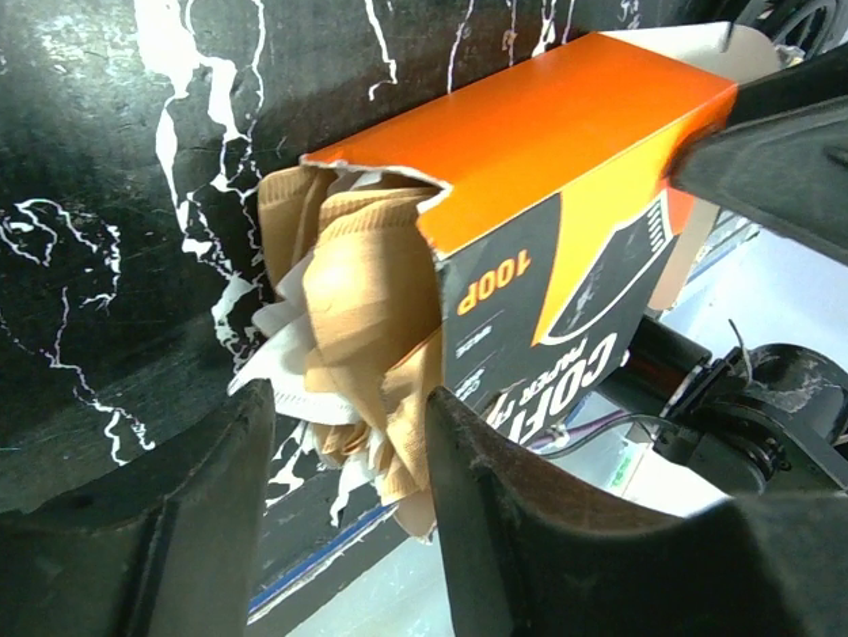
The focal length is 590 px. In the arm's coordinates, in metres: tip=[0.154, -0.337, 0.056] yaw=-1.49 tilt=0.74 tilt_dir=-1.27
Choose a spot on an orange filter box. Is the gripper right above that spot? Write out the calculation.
Orange filter box: at (552, 219)
Going straight down, the gripper lands at: (340, 380)
Offset right in the image ~ 0.053 m
Offset up in the image ~ 0.034 m
Image right, in the arm's axes = (cos(yaw), sin(yaw)) = (cos(-1.49), sin(-1.49)) = (0.081, -0.997)
Image up, in the arm's axes = (-sin(yaw), cos(yaw)) = (0.997, 0.081)
Move = offset right * image right + offset up * image up = 0.053 * (0.081, -0.997) + 0.034 * (0.997, 0.081) = (0.038, -0.050) m
Goal = tip + move = (0.154, -0.337) + (0.038, -0.050) = (0.192, -0.387) m
Length of the move = sqrt(0.038**2 + (-0.050)**2) = 0.063 m
Lined up (within 0.02 m)? 0.063 >= 0.02, so no
